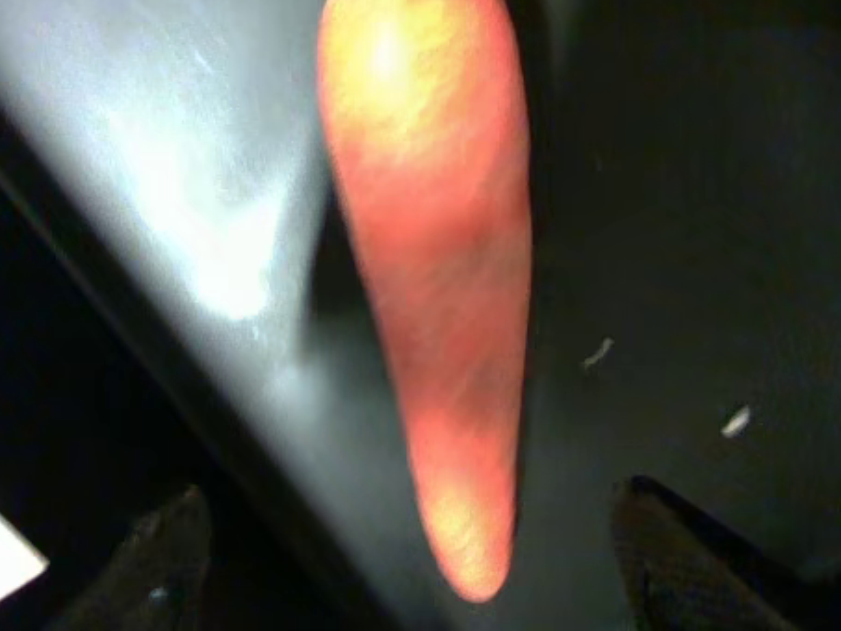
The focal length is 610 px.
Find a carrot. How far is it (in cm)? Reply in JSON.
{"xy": [420, 73], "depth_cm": 9.1}
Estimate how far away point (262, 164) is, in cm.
11.3
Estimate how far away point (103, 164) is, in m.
0.112
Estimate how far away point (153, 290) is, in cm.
12.2
